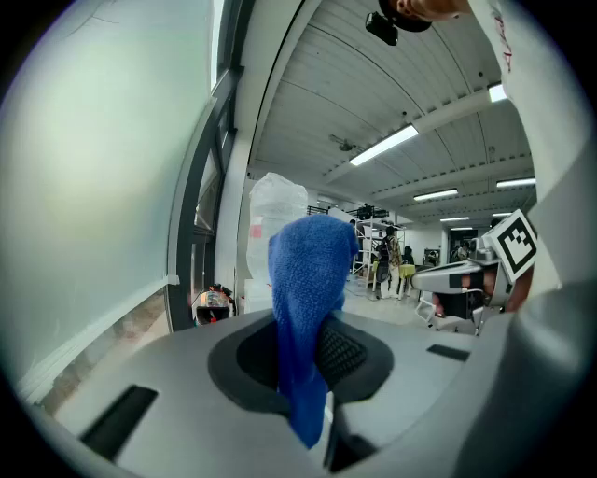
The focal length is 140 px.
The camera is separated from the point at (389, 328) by 0.06m.
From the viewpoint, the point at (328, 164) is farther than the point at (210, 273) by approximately 1.43m.
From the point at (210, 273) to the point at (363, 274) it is 3.78m.
